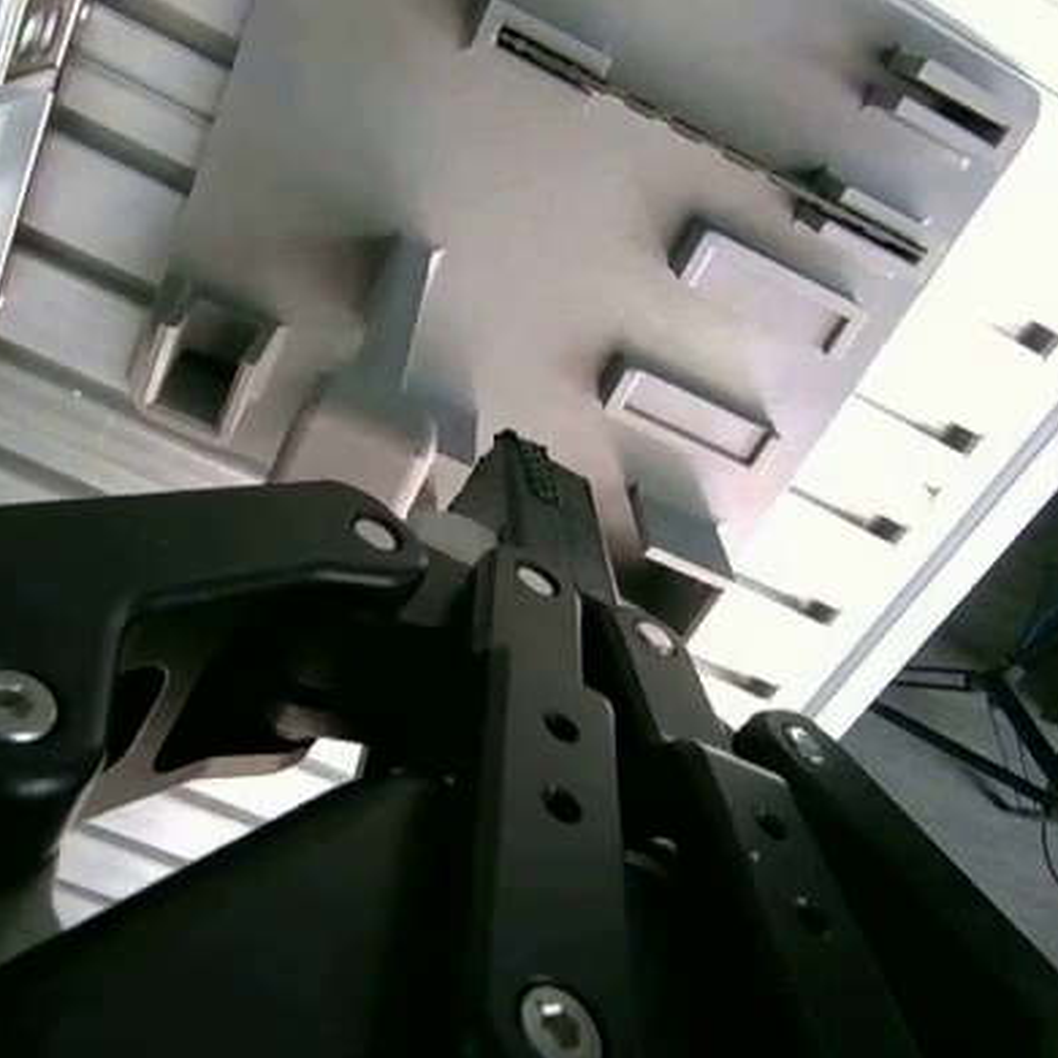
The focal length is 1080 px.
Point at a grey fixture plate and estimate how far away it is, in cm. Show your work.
Location: (370, 128)
Edge pixels: (218, 119), (911, 300)
Size in pixels = sqrt((911 - 218)^2 + (300 - 119)^2) = 716 px
Physical size: about 21.9 cm
Distance from the camera = focal length * physical size / size in pixels = 1080 * 21.9 / 716 = 33.0 cm
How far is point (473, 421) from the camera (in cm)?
35.5
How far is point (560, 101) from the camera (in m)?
0.309
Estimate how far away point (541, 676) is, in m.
0.103
